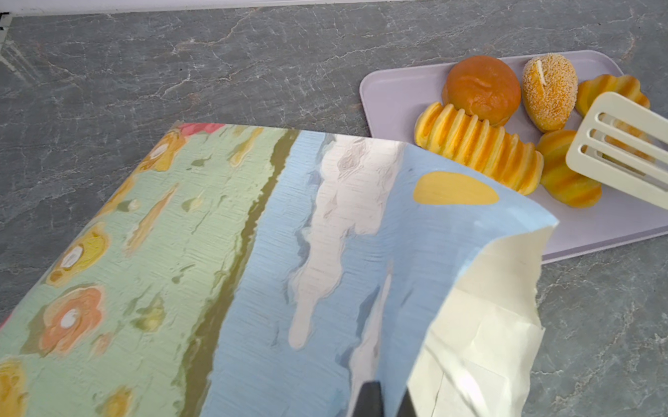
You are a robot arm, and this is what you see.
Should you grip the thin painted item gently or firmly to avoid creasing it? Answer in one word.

Gently

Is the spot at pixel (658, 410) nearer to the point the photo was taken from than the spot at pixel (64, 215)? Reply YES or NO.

YES.

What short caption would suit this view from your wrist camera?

Painted paper bag beside bread tray

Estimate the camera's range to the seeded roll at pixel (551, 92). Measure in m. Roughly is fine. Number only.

0.37

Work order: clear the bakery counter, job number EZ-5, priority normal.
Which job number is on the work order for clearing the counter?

EZ-5

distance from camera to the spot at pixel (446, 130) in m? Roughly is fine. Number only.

0.36

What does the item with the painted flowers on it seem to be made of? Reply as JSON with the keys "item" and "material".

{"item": "flower-painted bag or sheet", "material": "paper"}

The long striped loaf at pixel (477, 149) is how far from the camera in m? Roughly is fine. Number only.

0.35

